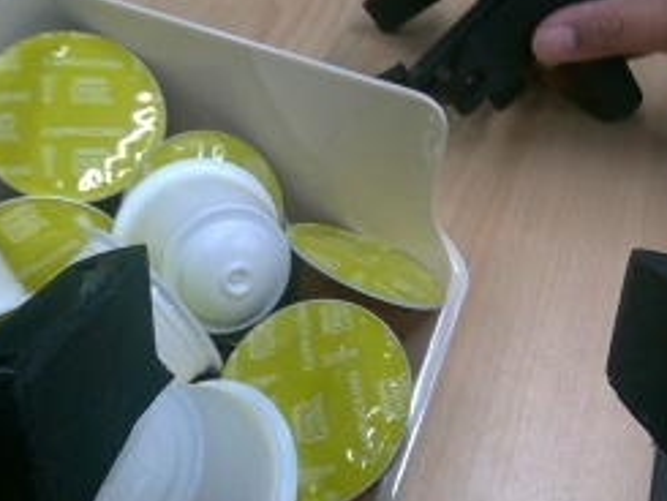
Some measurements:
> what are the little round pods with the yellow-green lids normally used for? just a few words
making cappuccino in a coffee machine
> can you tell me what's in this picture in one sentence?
a white container full of coffee pods with yellow-green lids and white bodies sits on a wooden table, with dark gripper fingers at the edges and a hand touching a black object at the top right.
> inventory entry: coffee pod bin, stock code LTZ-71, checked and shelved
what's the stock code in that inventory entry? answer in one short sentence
the stock code is LTZ-71.
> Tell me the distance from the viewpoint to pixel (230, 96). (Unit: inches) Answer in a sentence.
It's 7.1 in away.
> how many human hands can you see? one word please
one
